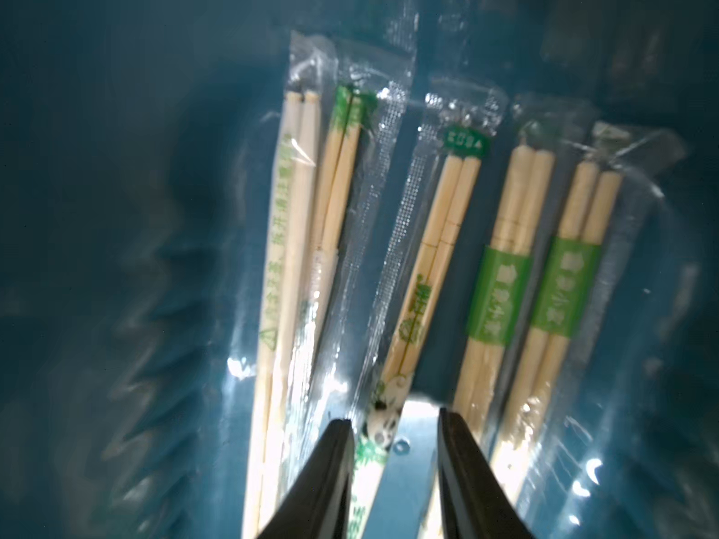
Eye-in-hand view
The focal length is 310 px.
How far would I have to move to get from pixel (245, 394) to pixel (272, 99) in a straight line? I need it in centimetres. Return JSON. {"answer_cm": 9}
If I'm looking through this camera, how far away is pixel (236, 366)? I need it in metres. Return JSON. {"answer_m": 0.11}
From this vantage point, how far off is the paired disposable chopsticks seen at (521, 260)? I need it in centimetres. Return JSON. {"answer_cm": 9}
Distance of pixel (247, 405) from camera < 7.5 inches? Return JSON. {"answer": true}
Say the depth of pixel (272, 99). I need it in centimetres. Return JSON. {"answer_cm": 9}
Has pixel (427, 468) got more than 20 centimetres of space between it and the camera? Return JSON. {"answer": false}
